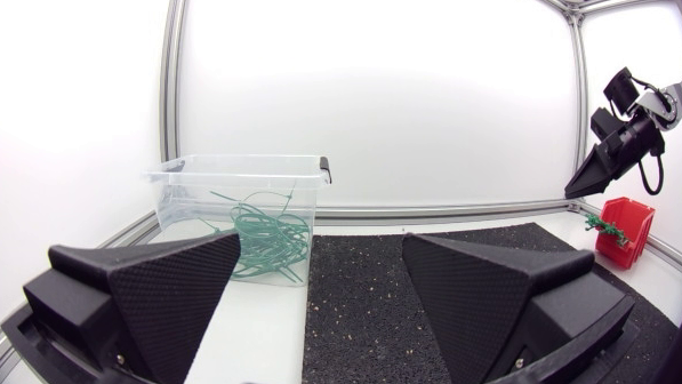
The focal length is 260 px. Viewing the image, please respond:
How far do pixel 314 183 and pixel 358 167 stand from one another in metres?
0.33

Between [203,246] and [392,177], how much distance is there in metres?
0.60

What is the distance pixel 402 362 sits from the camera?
8.85 inches

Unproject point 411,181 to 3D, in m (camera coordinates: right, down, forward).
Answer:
(0.182, -0.026, 0.649)

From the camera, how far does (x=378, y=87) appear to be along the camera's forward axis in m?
0.58

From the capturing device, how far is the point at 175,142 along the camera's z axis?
0.54m

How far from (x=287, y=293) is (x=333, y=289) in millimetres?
67

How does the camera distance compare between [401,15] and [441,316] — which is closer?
[441,316]

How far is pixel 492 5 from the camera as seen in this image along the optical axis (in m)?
0.52

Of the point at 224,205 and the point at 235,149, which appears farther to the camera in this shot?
the point at 235,149

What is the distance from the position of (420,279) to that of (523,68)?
0.84 meters

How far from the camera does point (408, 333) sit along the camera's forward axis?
269 millimetres

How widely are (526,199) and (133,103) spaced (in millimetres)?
1117

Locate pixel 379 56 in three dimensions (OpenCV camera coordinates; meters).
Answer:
(0.099, -0.322, 0.557)

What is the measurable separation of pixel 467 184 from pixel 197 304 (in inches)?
28.51

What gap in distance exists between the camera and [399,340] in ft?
0.85

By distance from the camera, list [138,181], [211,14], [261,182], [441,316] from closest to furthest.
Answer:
[441,316] < [261,182] < [138,181] < [211,14]

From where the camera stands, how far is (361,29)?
1.752 ft

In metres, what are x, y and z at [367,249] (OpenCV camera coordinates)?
(0.050, 0.108, 0.474)

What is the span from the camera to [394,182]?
646 millimetres

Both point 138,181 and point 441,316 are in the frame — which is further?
point 138,181

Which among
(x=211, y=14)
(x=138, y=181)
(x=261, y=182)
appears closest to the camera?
(x=261, y=182)

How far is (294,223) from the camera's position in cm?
33.7
